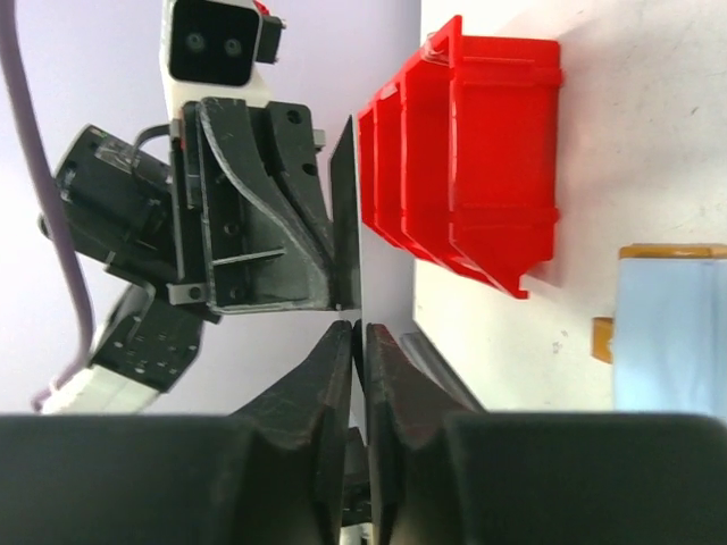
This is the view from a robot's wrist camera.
The real-world distance between the spot at x=199, y=310 and the spot at x=717, y=55 is approximately 303 mm.
The spot at x=230, y=342 has a depth from the camera of 734 mm.
Of the spot at x=389, y=215 and the spot at x=692, y=273, the lower depth value goes to the spot at x=692, y=273.
When the spot at x=717, y=55 and the spot at x=152, y=267 are compared by camera distance, the farther is the spot at x=152, y=267.
The spot at x=199, y=310 lies at roughly 317 mm from the camera.
